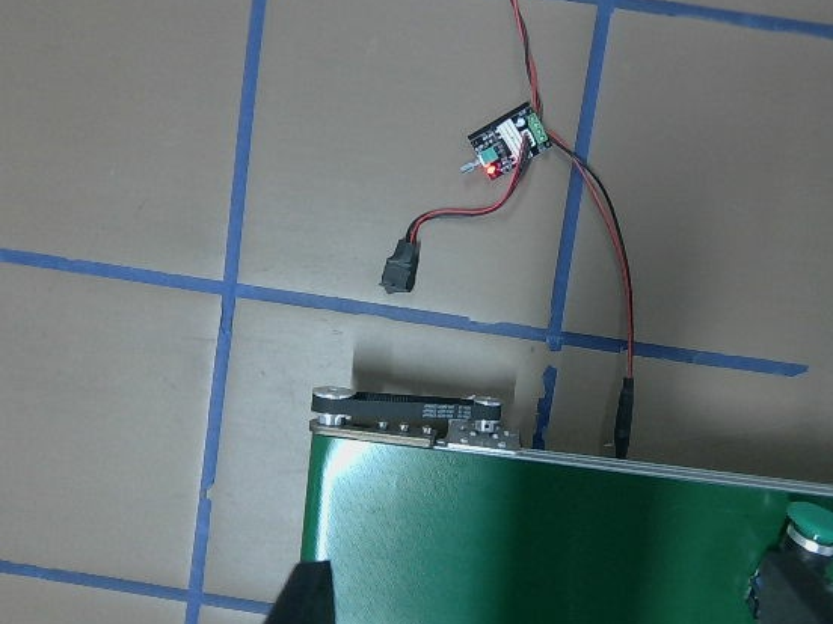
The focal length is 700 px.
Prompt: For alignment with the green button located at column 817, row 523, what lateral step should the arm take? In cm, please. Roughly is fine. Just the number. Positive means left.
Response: -18

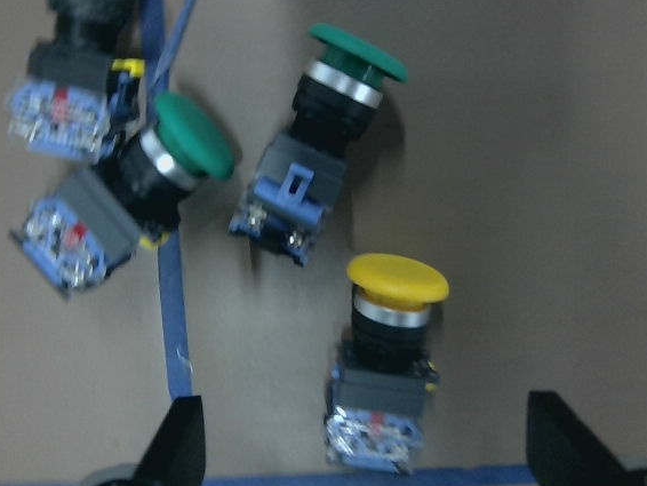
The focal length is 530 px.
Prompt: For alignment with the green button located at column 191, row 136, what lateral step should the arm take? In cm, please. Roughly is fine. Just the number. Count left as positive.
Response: 6

